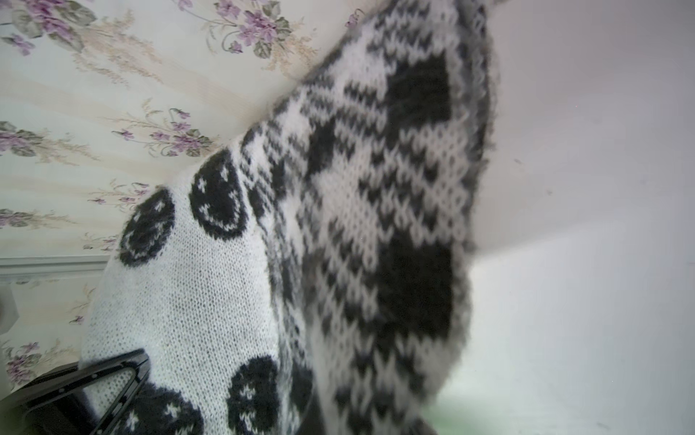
Compare the depth of point column 97, row 13 and point column 210, row 310. Which is farther? point column 97, row 13
Tell me: point column 548, row 13 or point column 148, row 326, which is nearer the camera? point column 148, row 326
What's the straight distance from point column 210, row 310 over to point column 216, row 34, in cm? 29.7 cm
Range to point column 216, row 34, in cm? 29.5 cm
How far into the scene is point column 524, row 309, counting from the camera, in cm? 21.0 cm
Please determine how far apart point column 97, row 13 and point column 524, row 309 are. Answer in cm. 49.4 cm
Estimate the camera's range to point column 597, row 25. Answer in cm. 19.9 cm
